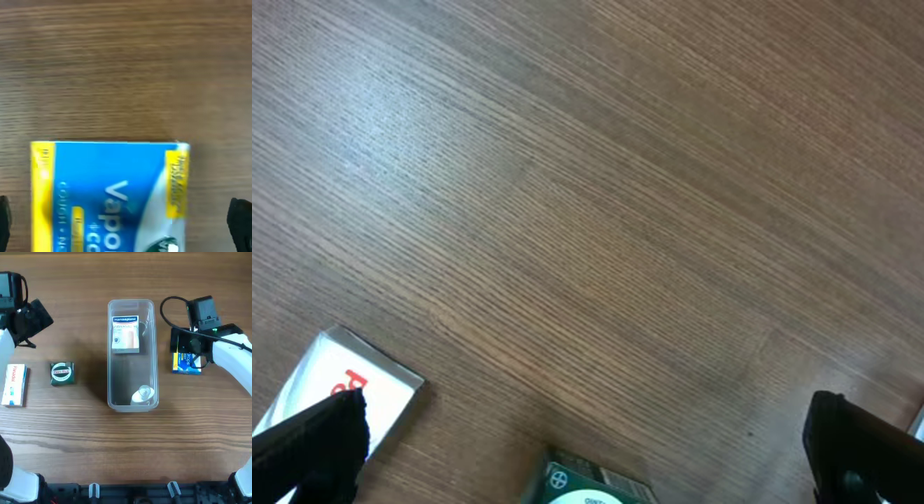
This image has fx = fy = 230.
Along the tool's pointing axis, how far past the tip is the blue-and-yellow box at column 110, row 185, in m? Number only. 0.019
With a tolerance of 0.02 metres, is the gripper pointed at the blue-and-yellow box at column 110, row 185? Yep.
